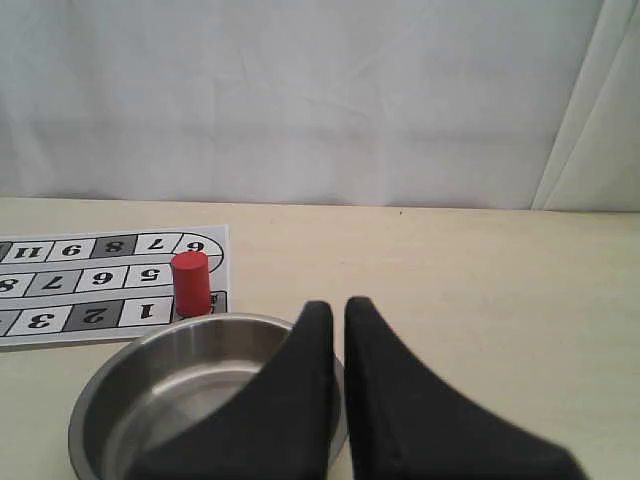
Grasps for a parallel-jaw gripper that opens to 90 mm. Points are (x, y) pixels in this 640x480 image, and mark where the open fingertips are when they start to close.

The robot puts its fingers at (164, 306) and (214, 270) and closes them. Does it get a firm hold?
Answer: Yes

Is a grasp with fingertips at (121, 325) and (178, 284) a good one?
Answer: No

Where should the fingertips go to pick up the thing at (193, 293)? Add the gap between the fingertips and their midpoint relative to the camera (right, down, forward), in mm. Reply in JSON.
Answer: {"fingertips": [[161, 290], [221, 283]], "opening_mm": 55, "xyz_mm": [-123, 64, 476]}

